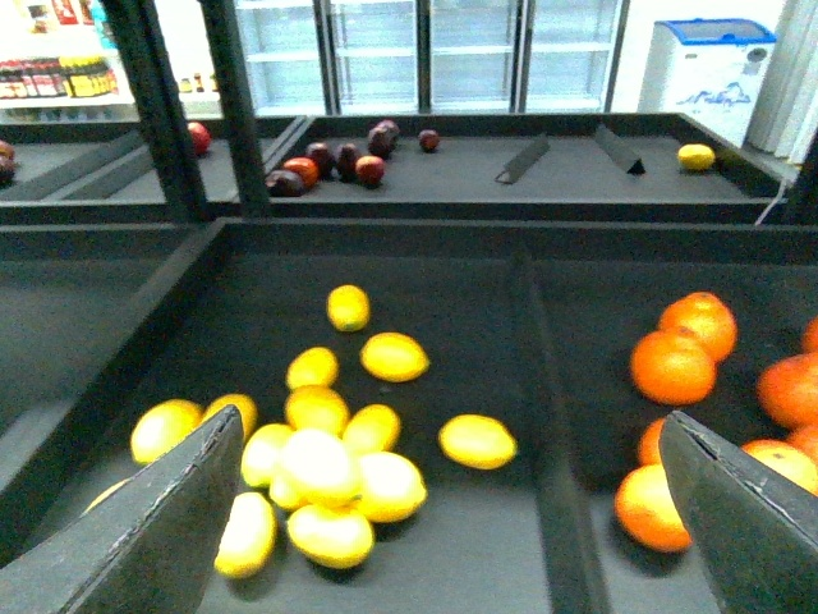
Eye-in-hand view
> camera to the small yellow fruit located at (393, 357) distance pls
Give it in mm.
~681mm
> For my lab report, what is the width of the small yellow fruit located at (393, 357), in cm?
~9.1cm
